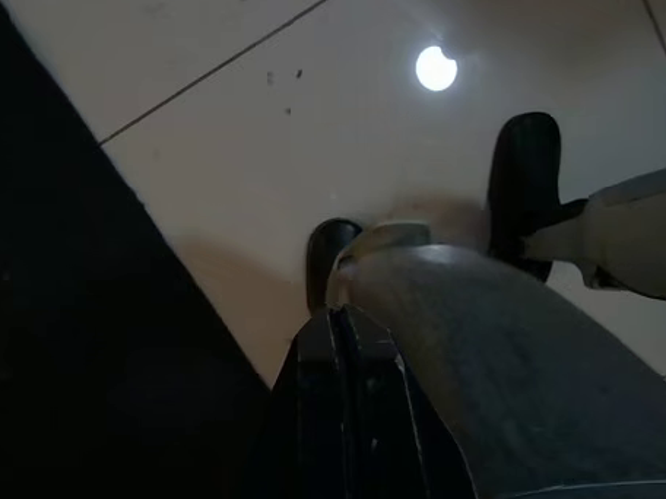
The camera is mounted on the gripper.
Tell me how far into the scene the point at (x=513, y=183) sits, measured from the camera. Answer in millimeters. 588 millimeters
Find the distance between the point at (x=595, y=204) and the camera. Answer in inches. 17.6 inches
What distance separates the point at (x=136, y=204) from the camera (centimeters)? 59.4 centimeters
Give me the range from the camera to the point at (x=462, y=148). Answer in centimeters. 61.8 centimeters
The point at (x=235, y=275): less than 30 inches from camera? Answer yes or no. Yes
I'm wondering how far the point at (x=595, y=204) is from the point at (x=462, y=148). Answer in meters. 0.195 meters
